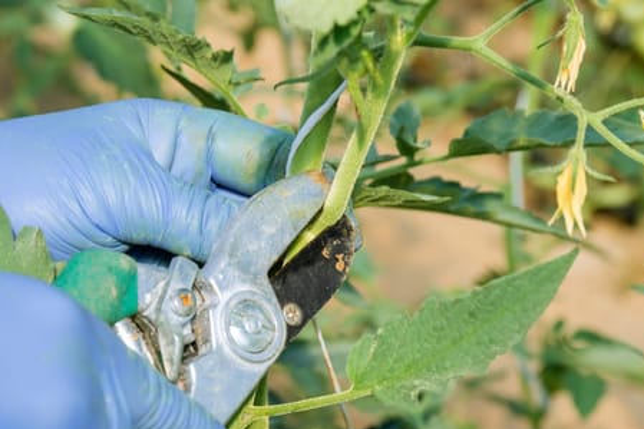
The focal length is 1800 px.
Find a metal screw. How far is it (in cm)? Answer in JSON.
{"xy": [250, 326], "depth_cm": 62.4}
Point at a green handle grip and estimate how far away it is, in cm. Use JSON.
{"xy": [102, 283], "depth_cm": 60.5}
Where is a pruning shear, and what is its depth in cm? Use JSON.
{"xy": [238, 297], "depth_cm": 62.8}
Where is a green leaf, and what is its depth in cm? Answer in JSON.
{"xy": [453, 335], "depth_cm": 58.4}
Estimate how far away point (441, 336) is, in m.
0.585
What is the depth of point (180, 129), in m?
0.707
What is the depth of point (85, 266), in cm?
61.0
